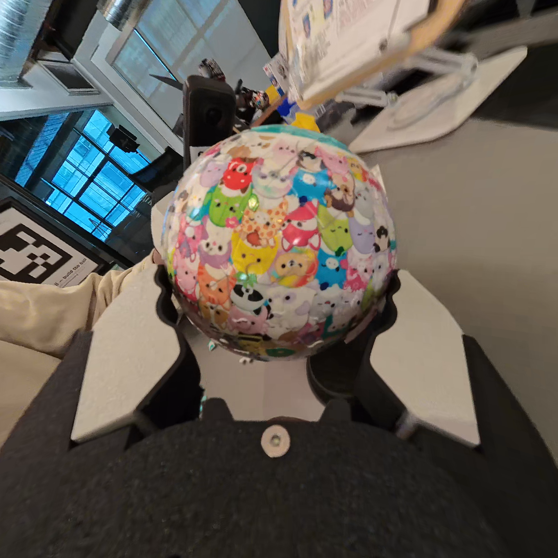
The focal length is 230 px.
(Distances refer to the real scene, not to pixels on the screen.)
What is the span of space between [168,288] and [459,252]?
22.2cm

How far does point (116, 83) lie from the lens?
4.104 meters

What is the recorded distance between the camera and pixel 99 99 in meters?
3.810

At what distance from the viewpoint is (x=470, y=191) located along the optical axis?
0.227 m

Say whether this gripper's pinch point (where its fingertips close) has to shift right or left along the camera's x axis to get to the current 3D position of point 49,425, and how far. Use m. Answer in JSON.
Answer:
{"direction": "left", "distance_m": 0.053}

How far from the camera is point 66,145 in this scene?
15.376 feet

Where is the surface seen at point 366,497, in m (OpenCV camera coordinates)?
(0.016, 0.039, 0.042)

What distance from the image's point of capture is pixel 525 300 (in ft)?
0.485

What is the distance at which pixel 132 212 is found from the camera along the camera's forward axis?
4853 millimetres

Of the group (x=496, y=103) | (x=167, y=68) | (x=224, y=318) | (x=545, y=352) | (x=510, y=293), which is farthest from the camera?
(x=167, y=68)

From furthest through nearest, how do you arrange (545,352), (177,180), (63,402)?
1. (177,180)
2. (545,352)
3. (63,402)

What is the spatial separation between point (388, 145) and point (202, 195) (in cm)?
40.2

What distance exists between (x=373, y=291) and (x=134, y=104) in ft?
19.501

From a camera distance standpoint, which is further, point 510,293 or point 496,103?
point 496,103

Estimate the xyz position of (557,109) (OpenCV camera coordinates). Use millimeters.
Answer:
(265, -161, 222)

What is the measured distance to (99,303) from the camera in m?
0.491

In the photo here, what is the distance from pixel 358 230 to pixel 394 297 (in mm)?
31

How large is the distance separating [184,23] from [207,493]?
222.07 inches

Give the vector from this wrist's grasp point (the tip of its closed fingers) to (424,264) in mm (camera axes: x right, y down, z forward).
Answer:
(131, -3, 68)

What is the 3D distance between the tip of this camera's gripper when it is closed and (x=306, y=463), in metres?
0.108

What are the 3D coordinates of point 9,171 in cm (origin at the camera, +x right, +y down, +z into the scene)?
(-463.0, -184.1, 402.5)

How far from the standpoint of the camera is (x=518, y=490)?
1.81 inches

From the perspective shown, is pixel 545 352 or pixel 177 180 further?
pixel 177 180

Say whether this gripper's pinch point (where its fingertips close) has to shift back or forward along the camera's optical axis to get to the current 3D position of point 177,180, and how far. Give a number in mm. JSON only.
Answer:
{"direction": "forward", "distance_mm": 1245}

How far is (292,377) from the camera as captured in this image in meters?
0.223

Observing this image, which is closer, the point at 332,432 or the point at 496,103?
the point at 332,432

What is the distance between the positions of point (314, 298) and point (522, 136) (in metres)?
0.301
